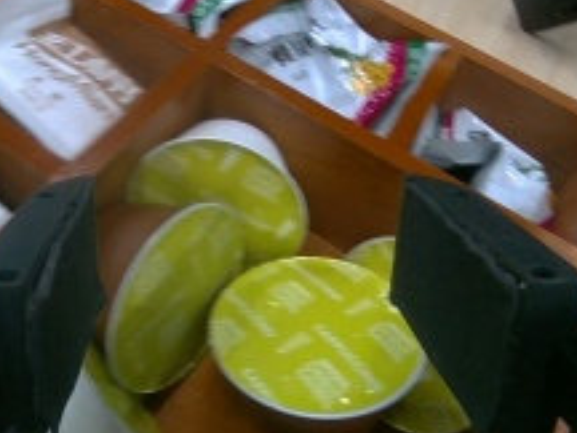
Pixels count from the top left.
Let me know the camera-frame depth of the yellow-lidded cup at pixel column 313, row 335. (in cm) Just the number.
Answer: 15.0
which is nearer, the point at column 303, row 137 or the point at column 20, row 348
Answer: point at column 20, row 348
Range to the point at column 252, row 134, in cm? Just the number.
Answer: 17.8
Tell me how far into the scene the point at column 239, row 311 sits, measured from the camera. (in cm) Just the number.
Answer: 15.6
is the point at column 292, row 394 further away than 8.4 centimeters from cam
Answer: Yep
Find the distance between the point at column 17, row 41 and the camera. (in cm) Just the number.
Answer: 16.6
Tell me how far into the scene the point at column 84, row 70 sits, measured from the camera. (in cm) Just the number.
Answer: 17.4
